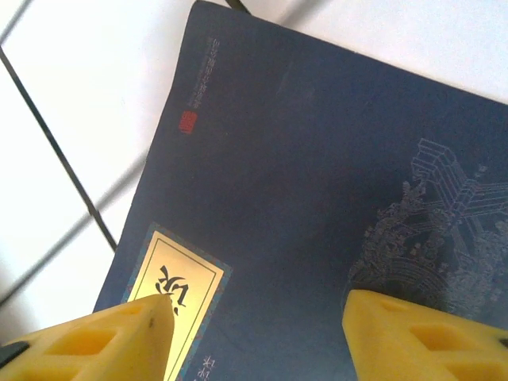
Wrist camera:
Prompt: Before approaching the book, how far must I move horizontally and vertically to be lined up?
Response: 0.017 m to the right / 0.035 m up

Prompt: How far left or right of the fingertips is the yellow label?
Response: 0.032 m to the left

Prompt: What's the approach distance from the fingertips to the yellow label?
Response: 0.022 m

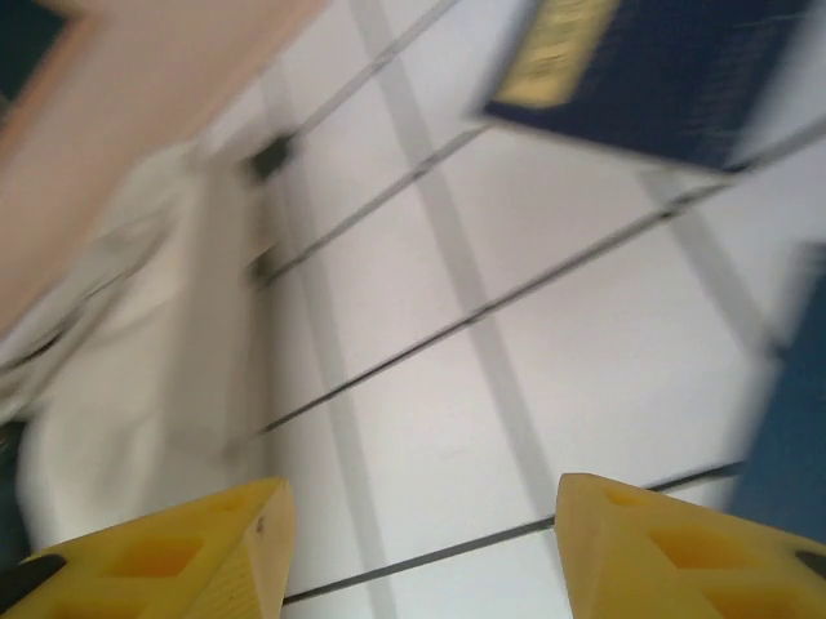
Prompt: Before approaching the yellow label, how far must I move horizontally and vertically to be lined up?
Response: 0.064 m to the right / 0.068 m up

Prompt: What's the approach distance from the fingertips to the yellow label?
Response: 0.212 m

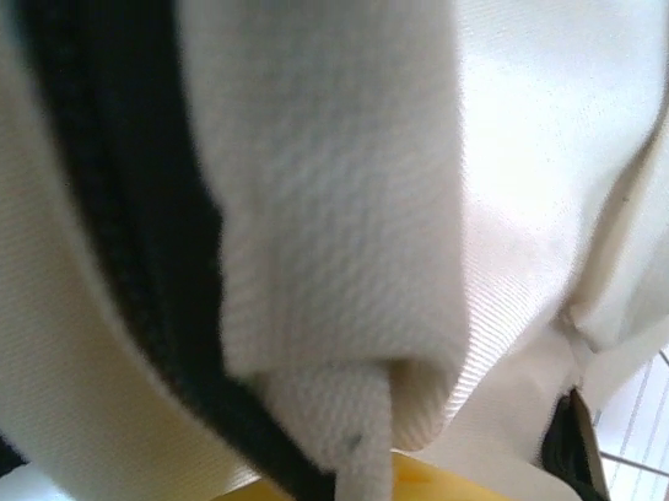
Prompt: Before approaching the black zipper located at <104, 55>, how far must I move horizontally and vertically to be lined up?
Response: 0.026 m to the left / 0.073 m up

